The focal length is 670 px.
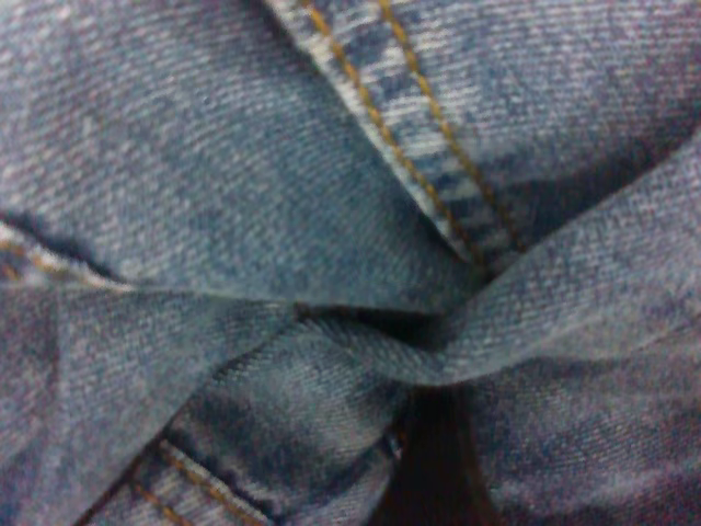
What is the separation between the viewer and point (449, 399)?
10.7 centimetres

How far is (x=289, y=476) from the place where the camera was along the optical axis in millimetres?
111

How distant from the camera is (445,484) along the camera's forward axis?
87mm

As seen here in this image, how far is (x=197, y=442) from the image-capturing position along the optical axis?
11.0 centimetres

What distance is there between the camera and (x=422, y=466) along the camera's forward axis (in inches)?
3.60

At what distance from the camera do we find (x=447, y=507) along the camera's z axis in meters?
0.08
